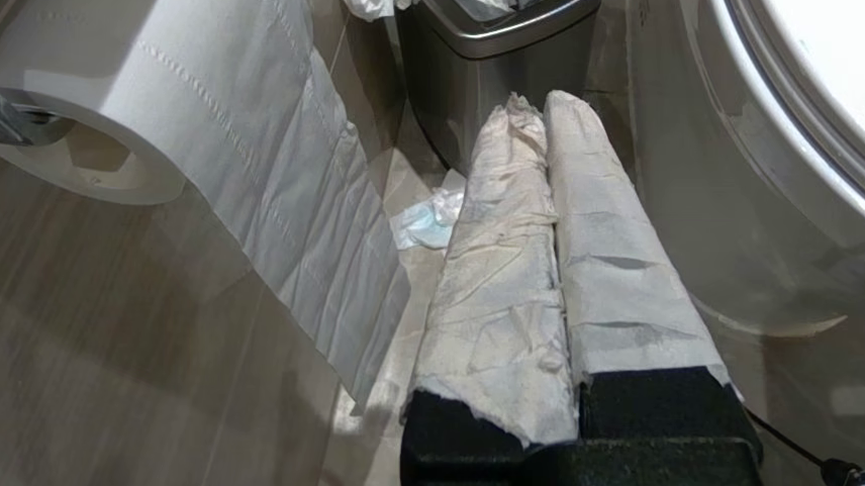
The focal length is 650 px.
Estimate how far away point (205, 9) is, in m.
0.184
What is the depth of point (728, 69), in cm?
44.2
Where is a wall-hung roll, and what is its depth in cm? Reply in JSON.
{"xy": [155, 46], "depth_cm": 16.6}
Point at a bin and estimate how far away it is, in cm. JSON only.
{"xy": [482, 52], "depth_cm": 61.9}
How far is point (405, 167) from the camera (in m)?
0.854
